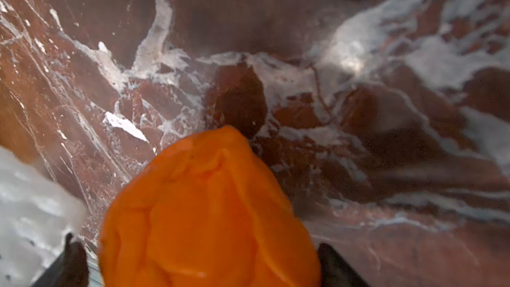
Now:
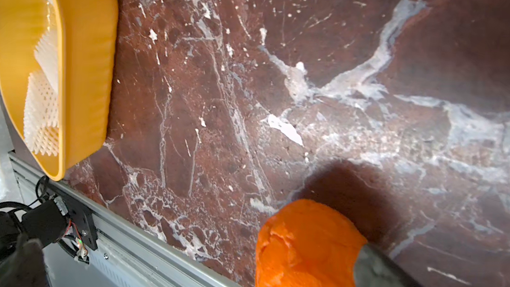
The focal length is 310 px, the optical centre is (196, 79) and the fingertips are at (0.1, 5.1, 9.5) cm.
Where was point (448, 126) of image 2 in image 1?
[260, 85]
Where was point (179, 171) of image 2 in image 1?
[73, 190]
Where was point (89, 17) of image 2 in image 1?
out of view
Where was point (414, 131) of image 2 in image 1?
[231, 100]
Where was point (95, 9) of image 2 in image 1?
out of view
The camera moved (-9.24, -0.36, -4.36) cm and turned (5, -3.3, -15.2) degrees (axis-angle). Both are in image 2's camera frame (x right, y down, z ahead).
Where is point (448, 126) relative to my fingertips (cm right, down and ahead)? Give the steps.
Match in image 1: (260, 85)
Lens distortion: small
With the camera's turn undone = (260, 85) rotated by (-5, 3.3, 15.2) degrees = (272, 132)
Disparity in x = 272 - 448 = -176 px
Pixels from centre = 272 - 196 = 76 px
Depth = (focal length * move right - pixels from centre * move ahead) / disparity = (310 * (-9.24) - 76 * (-4.36)) / (-176) = (-2864.4 - (-331.36)) / (-176) = -2533.04 / (-176) = 14.4 cm
Right of the camera = (x - centre x) * depth / focal length = (448 - 196) * 14.4 / 310 = 11.7 cm
Down from the camera = (y - centre y) * depth / focal length = (126 - 79) * 14.4 / 310 = 2.2 cm
From the fingertips = (right, down, depth) - fingertips = (11.7, 2.2, 14.4) - (0.1, 5.1, 9.5) = (11.6, -2.9, 4.9) cm
Is that point where the fingertips would close? no
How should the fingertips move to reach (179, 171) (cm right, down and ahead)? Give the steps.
Match in image 1: (73, 190)
Lens distortion: small
With the camera's turn undone = (73, 190) rotated by (-5, 3.3, 15.2) degrees = (61, 184)
Disparity in x = 61 - 179 = -118 px
Pixels from centre = 61 - 196 = -135 px
Depth = (focal length * move right - pixels from centre * move ahead) / disparity = (310 * (-9.24) - (-135) * (-4.36)) / (-118) = (-2864.4 - 588.6) / (-118) = -3453 / (-118) = 29.3 cm
Right of the camera ~ -1.6 cm
Down from the camera ~ 8.1 cm
From the fingertips = (right, down, depth) - fingertips = (-1.6, 8.1, 29.3) - (0.1, 5.1, 9.5) = (-1.7, 3.0, 19.8) cm
Is that point where the fingertips would close? no
